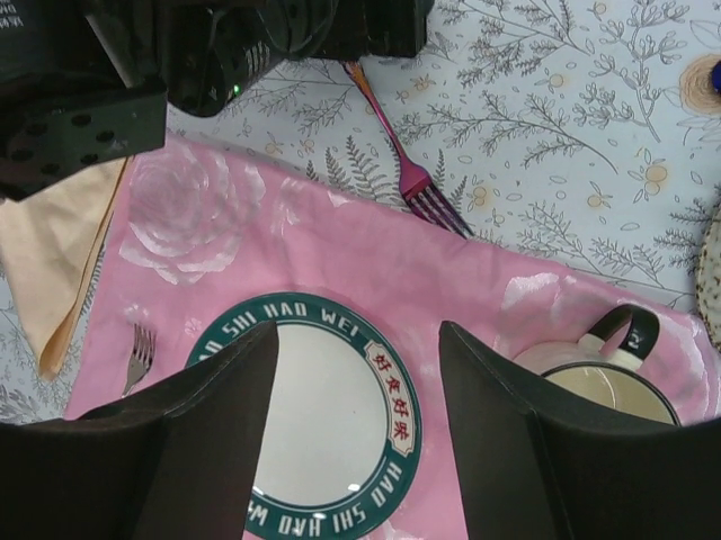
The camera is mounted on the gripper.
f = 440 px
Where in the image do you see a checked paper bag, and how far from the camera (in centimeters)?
not in this picture
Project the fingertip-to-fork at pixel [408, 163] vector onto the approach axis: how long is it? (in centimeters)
19
